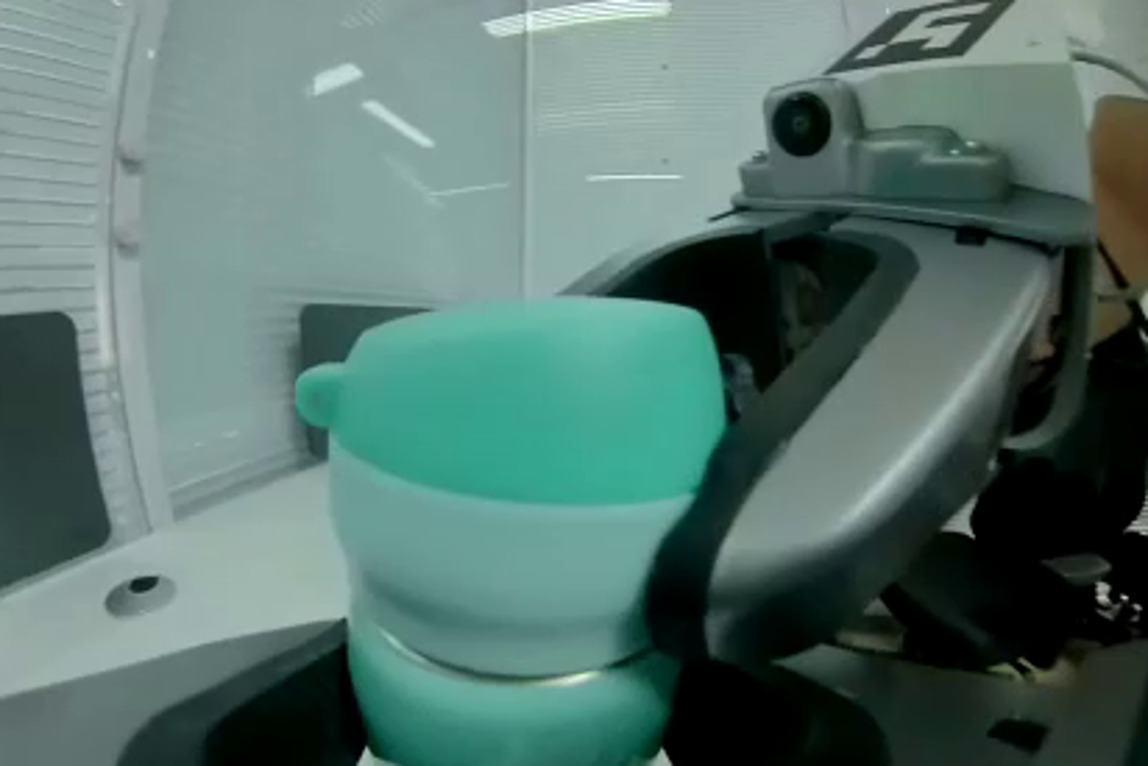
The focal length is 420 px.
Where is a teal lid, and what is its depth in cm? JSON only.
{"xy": [558, 399], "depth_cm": 4.3}
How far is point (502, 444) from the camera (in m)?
0.046
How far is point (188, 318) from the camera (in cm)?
42.8
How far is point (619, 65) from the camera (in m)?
1.178
